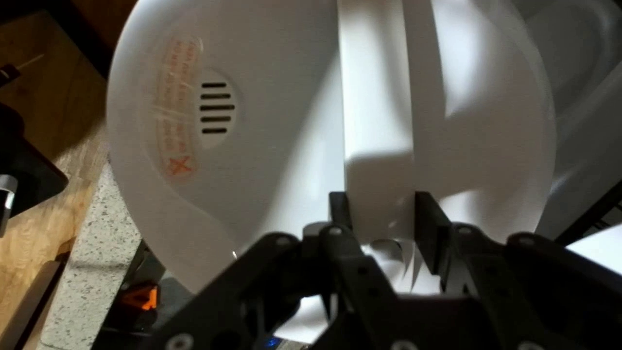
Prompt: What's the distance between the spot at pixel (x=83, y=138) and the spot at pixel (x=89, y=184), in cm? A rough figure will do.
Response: approx 21 centimeters

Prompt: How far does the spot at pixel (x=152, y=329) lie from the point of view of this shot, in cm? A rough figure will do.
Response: Roughly 96 centimeters.

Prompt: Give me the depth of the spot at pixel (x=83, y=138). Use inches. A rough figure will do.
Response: 53 inches or so.

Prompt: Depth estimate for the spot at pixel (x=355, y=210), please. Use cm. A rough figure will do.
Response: The camera is 16 centimeters from the spot at pixel (x=355, y=210).

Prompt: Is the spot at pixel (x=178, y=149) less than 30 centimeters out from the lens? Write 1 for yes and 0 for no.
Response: 1

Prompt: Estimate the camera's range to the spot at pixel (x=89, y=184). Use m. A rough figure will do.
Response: 1.45 meters or so.

